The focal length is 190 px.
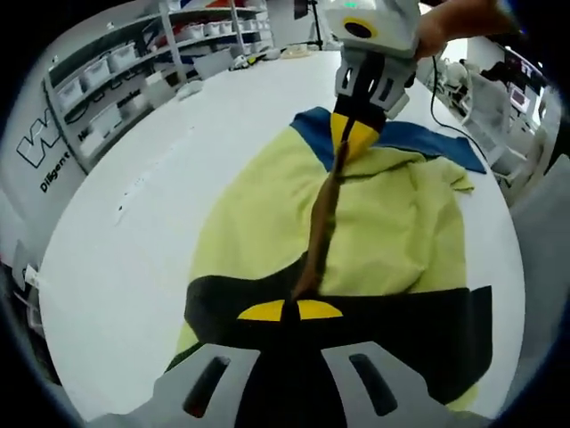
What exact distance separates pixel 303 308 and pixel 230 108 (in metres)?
0.440

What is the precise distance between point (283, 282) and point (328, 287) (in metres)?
0.031

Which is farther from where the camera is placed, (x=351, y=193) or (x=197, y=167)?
(x=197, y=167)

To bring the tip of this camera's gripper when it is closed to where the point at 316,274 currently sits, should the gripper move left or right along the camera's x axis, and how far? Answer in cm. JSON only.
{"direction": "right", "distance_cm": 2.2}

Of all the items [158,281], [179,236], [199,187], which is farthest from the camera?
[199,187]

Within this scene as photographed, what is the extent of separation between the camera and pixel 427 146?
19.5 cm

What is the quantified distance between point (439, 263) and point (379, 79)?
176 mm

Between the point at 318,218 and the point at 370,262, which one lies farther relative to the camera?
the point at 318,218

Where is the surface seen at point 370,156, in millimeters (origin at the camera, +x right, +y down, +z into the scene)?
(86, -60, 178)

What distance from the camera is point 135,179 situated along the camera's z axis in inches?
10.54

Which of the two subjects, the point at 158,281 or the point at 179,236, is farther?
the point at 179,236

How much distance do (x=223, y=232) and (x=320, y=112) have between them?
0.614ft

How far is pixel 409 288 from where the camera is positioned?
11.0 centimetres

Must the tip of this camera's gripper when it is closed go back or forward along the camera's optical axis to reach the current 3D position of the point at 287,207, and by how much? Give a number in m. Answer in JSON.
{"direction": "forward", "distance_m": 0.040}

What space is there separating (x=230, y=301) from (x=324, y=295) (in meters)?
0.064

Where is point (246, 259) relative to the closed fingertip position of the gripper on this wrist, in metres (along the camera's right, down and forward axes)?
(-0.031, -0.015, 0.018)

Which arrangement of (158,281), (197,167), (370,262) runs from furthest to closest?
(197,167) > (158,281) > (370,262)

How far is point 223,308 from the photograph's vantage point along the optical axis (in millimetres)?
109

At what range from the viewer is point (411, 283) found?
10.8cm

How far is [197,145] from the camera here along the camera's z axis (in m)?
0.288

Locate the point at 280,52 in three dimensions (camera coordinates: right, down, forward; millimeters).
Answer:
(-58, -1207, 1033)

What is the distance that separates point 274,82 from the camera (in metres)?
0.486

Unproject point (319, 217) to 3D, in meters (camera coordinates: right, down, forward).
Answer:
(0.024, 0.003, 0.148)

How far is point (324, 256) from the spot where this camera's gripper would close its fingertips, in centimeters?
3.6

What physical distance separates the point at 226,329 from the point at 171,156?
324 mm

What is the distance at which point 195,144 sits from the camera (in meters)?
0.293

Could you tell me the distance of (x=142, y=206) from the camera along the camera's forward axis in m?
0.215
